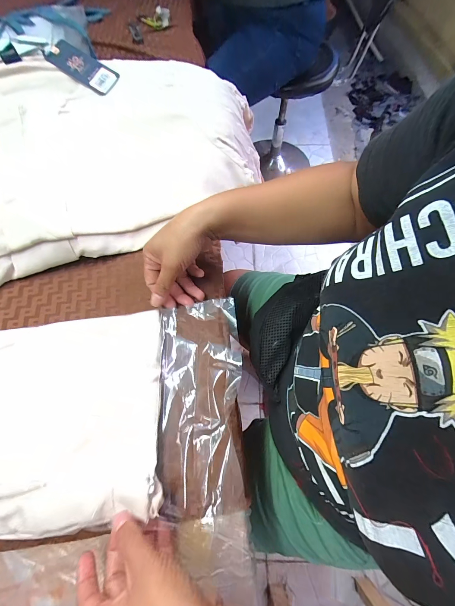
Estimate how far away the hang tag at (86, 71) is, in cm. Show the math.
Endpoints: (52, 48), (113, 87)
Actual span ≈ 11.6 cm
Span in the image = √((113 - 52)² + (87 - 48)²) = 72 px
Focal length ≈ 260 px
Distance = focal length · actual span / span in the image = 260 · 11.6 / 72 = 41.9 cm
